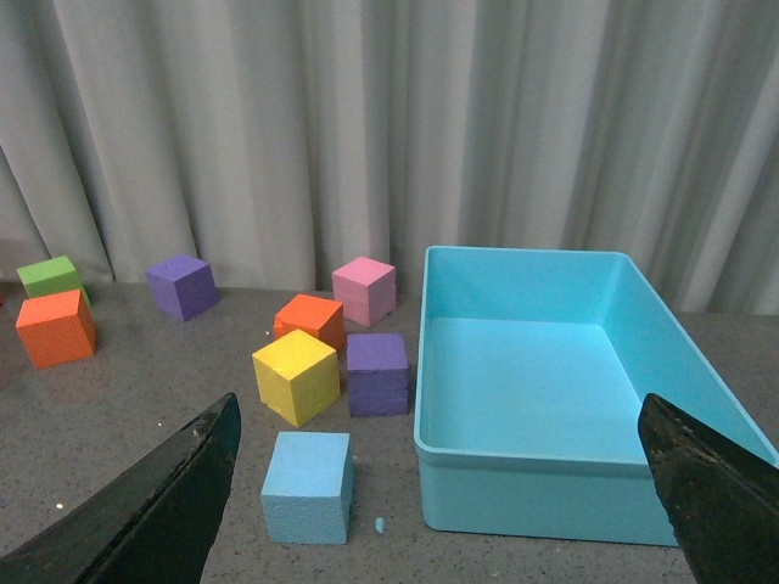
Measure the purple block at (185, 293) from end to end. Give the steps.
True size ~ 8.8 cm
Edges: (173, 257), (193, 317)
Size in pixels = sqrt((193 - 173)**2 + (317 - 257)**2) = 63 px
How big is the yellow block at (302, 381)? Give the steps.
True size ~ 8.4 cm
Edges: (274, 341), (322, 410)
Size in pixels = sqrt((322 - 274)**2 + (410 - 341)**2) = 84 px
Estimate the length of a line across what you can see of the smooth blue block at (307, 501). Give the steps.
True size ~ 8.2 cm
Edges: (307, 432), (307, 543)
Size in pixels = 543 - 432 = 111 px
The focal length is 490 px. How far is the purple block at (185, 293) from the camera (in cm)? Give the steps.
Distance = focal length * true size / size in pixels = 490 * 8.8 / 63 = 68.4 cm
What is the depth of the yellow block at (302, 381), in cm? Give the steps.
Distance = focal length * true size / size in pixels = 490 * 8.4 / 84 = 49.0 cm
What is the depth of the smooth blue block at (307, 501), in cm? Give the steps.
Distance = focal length * true size / size in pixels = 490 * 8.2 / 111 = 36.2 cm
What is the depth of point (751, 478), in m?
0.07
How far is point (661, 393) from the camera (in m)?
0.46
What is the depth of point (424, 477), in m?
0.35
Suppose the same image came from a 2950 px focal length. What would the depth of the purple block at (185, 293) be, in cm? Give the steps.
Distance = focal length * true size / size in pixels = 2950 * 8.8 / 63 = 412.1 cm
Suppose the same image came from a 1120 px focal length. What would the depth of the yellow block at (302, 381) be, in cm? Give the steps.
Distance = focal length * true size / size in pixels = 1120 * 8.4 / 84 = 112.0 cm
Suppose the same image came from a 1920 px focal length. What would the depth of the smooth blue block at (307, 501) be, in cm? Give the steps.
Distance = focal length * true size / size in pixels = 1920 * 8.2 / 111 = 141.8 cm
